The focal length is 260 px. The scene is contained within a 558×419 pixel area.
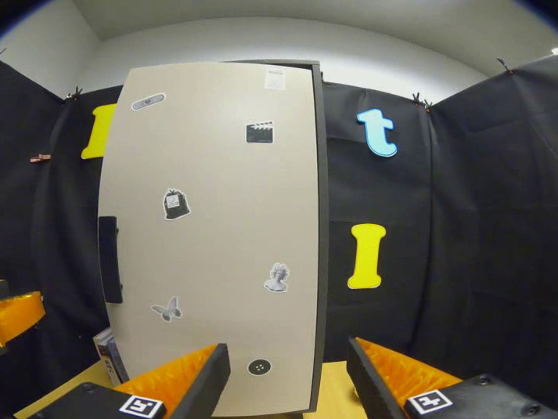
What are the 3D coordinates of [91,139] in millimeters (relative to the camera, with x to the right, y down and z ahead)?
(-728, -330, 748)

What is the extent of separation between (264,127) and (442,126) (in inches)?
36.80

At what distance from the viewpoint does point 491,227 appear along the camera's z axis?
1.924ft

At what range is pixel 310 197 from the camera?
0.32 meters

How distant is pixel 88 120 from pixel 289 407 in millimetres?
1217

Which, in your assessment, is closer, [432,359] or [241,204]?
[241,204]

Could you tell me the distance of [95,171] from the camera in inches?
29.80

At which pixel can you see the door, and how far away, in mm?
[217, 241], 290 mm

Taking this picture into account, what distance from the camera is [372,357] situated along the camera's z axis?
0.344ft

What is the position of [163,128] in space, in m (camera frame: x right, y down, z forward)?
(-0.148, -0.122, 0.285)

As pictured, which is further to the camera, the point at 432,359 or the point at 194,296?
the point at 432,359

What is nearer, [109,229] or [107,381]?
[109,229]

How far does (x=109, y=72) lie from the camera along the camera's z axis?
0.79 m

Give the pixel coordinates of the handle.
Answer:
[109, 259]

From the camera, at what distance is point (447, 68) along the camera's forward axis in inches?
45.40

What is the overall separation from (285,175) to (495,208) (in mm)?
724

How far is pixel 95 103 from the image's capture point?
759mm

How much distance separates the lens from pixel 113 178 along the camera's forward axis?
26.6 cm

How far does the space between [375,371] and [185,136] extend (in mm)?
322
